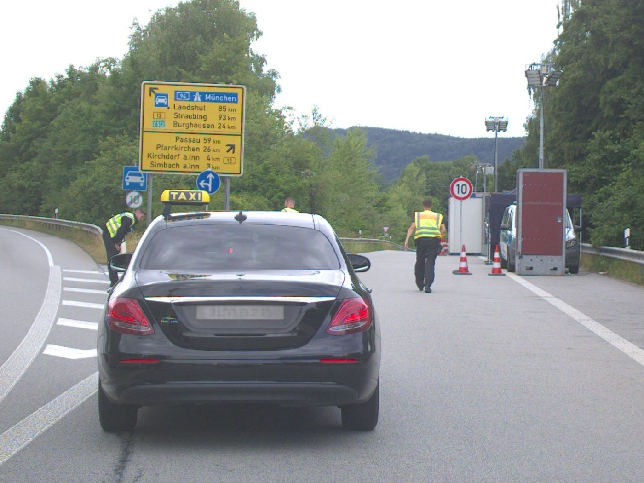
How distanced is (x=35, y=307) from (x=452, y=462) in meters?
14.8

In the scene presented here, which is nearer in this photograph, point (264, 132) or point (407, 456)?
point (407, 456)

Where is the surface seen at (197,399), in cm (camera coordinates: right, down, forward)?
(-73, 92, 932)

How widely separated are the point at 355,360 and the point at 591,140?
1993 inches

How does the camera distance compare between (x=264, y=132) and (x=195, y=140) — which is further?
(x=264, y=132)

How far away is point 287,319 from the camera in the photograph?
9.57 m

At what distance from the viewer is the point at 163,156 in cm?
5052

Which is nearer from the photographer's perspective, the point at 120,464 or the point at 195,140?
the point at 120,464

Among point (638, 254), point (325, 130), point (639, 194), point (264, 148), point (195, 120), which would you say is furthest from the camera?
point (325, 130)

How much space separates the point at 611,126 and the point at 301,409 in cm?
5056

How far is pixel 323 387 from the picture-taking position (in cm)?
944

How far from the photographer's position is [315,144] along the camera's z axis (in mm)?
61994

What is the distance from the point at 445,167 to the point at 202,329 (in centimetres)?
3157

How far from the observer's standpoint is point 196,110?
166ft

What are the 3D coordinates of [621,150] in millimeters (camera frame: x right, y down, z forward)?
(10665, -3223, 55924)

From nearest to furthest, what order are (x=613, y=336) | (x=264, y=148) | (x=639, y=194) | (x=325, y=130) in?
(x=613, y=336), (x=639, y=194), (x=264, y=148), (x=325, y=130)

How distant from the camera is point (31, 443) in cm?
1013

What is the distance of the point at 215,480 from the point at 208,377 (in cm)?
78

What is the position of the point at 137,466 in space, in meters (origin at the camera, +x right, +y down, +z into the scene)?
(-1.08, 1.31, 9.33)

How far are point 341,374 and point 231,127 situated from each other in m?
41.7

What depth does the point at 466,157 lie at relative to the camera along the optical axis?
40559 millimetres

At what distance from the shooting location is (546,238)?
39.9 meters

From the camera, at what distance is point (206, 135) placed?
50.6 meters
